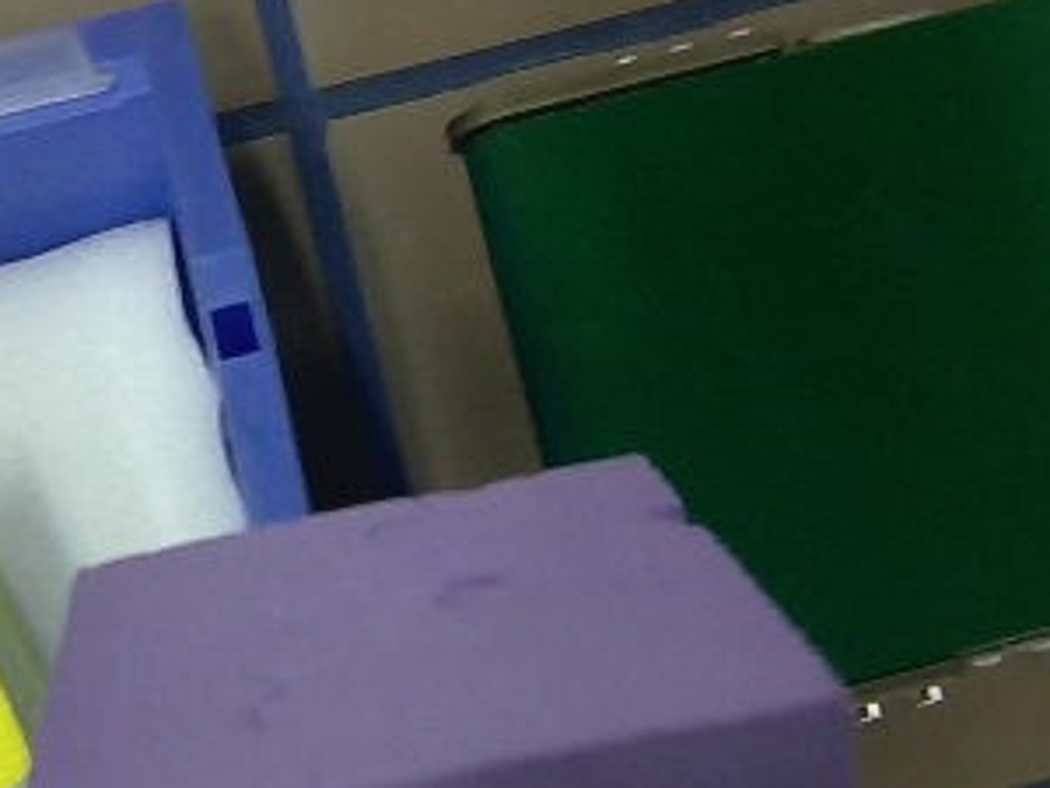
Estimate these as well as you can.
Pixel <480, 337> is 0 centimetres above the table.
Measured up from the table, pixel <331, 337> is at 0 centimetres.
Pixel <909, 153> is 7 centimetres above the table.
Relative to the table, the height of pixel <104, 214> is 3 centimetres.
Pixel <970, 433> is 7 centimetres above the table.
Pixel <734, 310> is 7 centimetres above the table.
